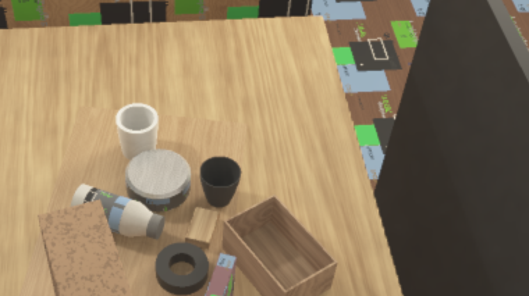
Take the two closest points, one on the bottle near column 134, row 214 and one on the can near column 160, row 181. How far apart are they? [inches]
0.4 inches
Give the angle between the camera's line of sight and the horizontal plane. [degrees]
47°
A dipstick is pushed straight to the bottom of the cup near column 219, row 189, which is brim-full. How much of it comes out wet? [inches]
2.0 inches
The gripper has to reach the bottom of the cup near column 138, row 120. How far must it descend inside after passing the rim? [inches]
2.1 inches
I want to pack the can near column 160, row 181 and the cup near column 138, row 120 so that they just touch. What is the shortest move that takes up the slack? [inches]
0.3 inches
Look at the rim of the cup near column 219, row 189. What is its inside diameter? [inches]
2.0 inches
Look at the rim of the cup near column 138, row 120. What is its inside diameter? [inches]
1.8 inches
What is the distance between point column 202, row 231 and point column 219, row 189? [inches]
2.2 inches
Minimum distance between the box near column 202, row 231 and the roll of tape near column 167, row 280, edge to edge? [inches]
0.4 inches
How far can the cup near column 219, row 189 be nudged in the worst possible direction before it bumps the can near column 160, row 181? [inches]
0.6 inches
